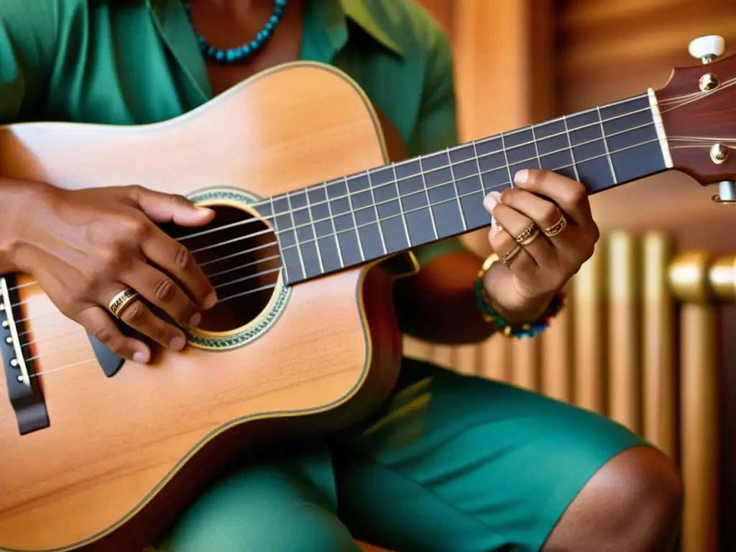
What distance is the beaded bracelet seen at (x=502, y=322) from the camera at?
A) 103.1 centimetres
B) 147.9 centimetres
A) 103.1 centimetres
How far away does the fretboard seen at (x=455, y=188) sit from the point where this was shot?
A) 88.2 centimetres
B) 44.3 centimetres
A) 88.2 centimetres
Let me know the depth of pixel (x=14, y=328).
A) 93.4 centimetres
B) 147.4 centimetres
A) 93.4 centimetres
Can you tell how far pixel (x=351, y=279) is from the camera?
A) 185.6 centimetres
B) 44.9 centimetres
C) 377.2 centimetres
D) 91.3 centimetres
D) 91.3 centimetres
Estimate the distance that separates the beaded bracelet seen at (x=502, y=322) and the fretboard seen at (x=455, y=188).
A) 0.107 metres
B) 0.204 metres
B) 0.204 metres
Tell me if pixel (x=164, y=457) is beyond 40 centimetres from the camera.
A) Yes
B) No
A) Yes
